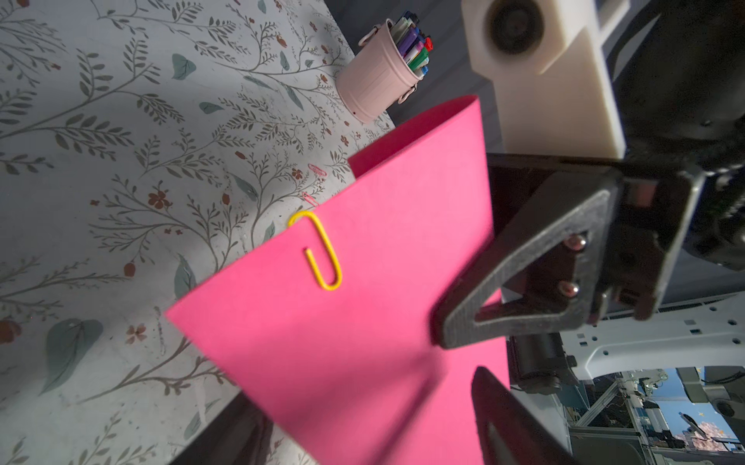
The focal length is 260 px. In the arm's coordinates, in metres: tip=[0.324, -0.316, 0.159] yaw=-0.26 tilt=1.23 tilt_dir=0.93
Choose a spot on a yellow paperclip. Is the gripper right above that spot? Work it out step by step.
Yellow paperclip: pixel (337, 270)
Spot straight below the gripper: (372, 379)
Offset right in the image ≈ -0.042 m
Offset up in the image ≈ 0.018 m
Image right, in the arm's axes = (cos(yaw), sin(yaw)) = (cos(-0.26), sin(-0.26)) = (0.966, -0.257)
Image up, in the arm's axes = (-sin(yaw), cos(yaw)) = (0.257, 0.966)
Move = offset right × image right + offset up × image up = -0.042 × (0.966, -0.257) + 0.018 × (0.257, 0.966) = (-0.036, 0.028) m
Target = tip + move = (0.324, -0.316) + (-0.036, 0.028) = (0.288, -0.288) m
Length of the move = √((-0.036)² + 0.028²) = 0.046 m
Lined up (within 0.02 m)? 0.046 ≥ 0.02, so no
